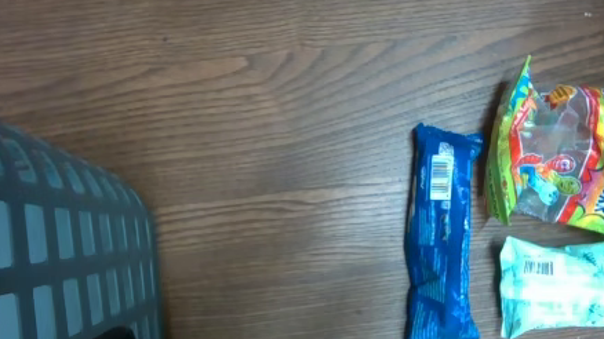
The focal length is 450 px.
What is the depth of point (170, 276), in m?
0.374
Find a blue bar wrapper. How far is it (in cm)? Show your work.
Position in the image: (443, 330)
Edges: (406, 239), (468, 240)
Apparent size = √((468 − 406)² + (240 − 239)²) = 62 px
True size ≈ 5.3 cm
Depth = focal length × true size ÷ apparent size = 450 × 5.3 ÷ 62 = 38.5 cm
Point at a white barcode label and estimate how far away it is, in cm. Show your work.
Position in the image: (440, 161)
Edges: (440, 200), (442, 155)
Apparent size = √((442 − 440)² + (200 − 155)²) = 45 px
True size ≈ 3.7 cm
Depth = focal length × true size ÷ apparent size = 450 × 3.7 ÷ 45 = 37.0 cm
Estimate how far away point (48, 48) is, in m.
0.379
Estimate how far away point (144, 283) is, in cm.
32.3
